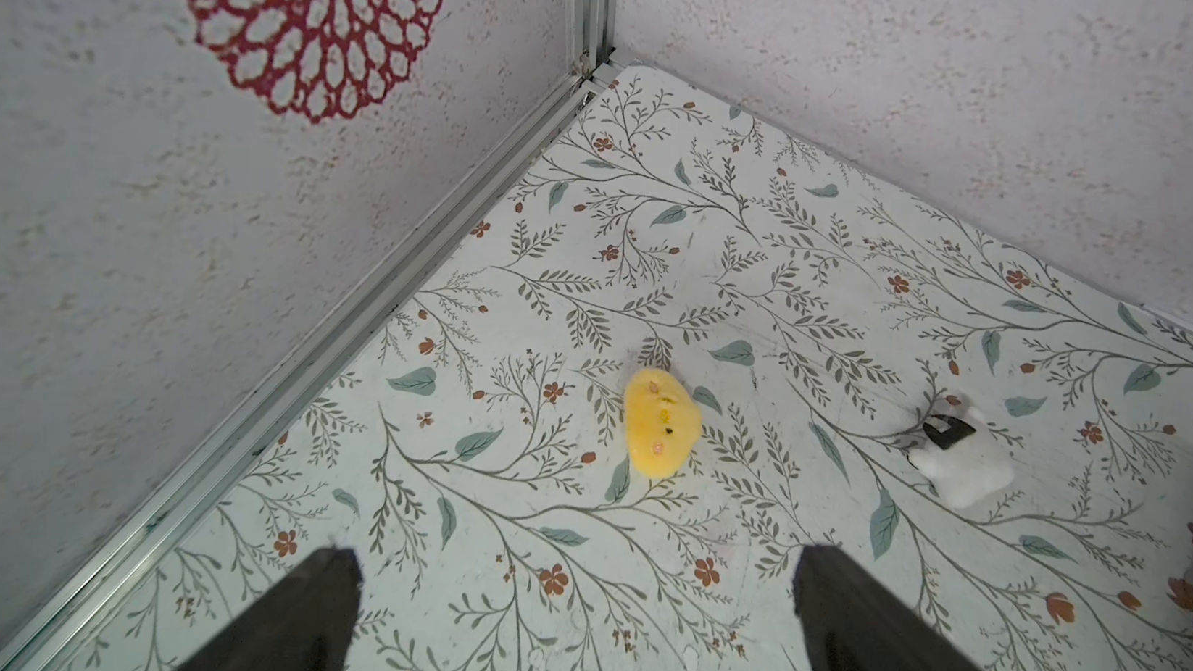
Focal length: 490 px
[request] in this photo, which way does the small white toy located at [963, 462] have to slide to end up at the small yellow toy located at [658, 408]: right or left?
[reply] Left
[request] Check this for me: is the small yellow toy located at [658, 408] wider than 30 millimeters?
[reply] Yes
